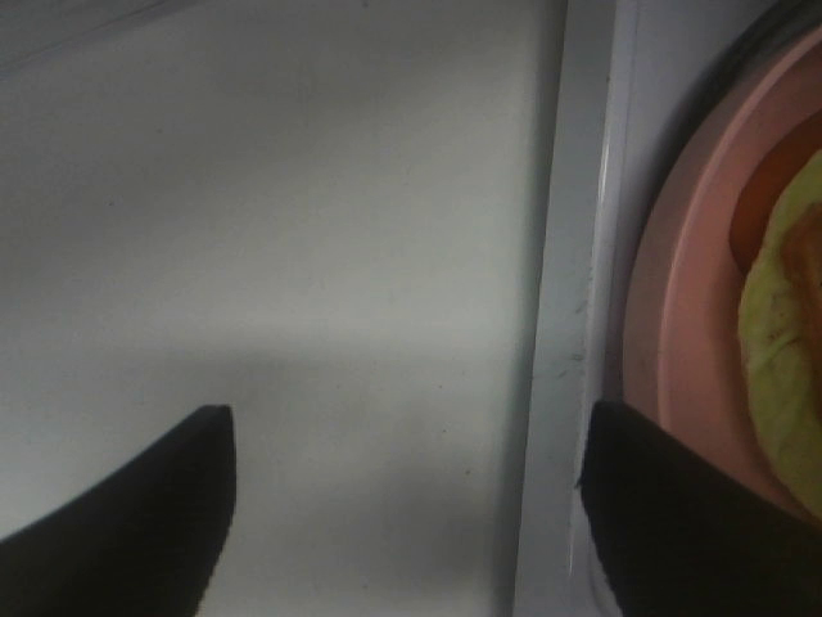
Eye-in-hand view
Q: Can you tell me whether the sandwich near [786, 347] is within 8 centimetres of the gripper's fingertips in a straight line?
a. No b. Yes
A: a
Q: Is the Euclidean distance from the gripper fingertips to the pink plate near [681, 334] at most 26 centimetres?
a. Yes b. No
A: a
